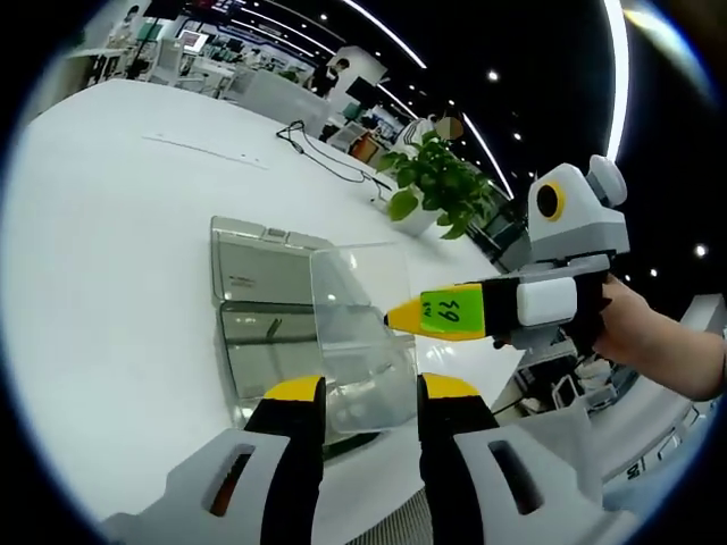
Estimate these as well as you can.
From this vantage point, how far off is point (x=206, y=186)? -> 27.3 cm.
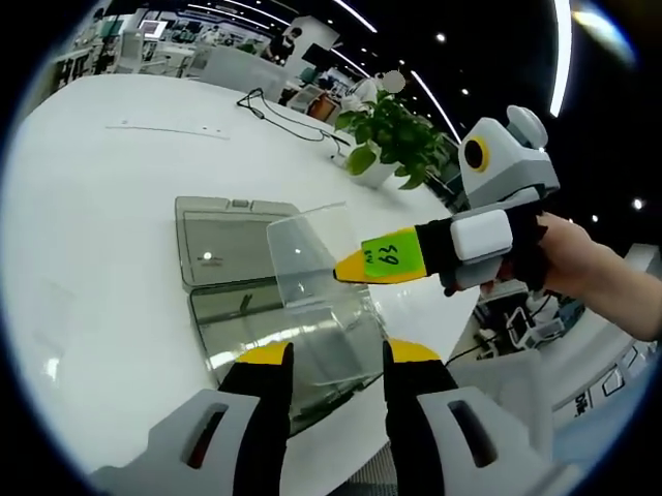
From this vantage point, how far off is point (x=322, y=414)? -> 11.7 cm.
